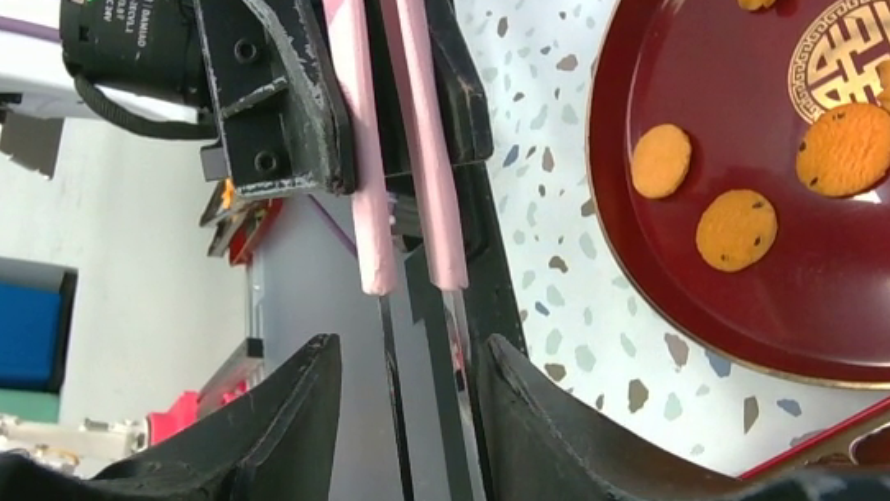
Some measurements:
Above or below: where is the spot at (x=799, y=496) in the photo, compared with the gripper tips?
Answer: In the photo, the spot at (x=799, y=496) is below the gripper tips.
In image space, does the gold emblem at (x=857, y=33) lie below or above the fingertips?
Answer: The gold emblem at (x=857, y=33) appears above the fingertips in the frame.
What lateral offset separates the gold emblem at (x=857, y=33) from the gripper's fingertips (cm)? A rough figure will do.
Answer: For the gold emblem at (x=857, y=33): 21 cm right.
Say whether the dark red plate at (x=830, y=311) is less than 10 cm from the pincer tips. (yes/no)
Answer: no
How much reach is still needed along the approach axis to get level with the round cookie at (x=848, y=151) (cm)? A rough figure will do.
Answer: Estimated 14 cm.
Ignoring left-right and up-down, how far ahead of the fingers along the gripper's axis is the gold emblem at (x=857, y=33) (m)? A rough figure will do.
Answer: 0.19 m more.
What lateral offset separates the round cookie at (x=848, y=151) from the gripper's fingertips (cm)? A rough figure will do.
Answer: 20 cm right, roughly.
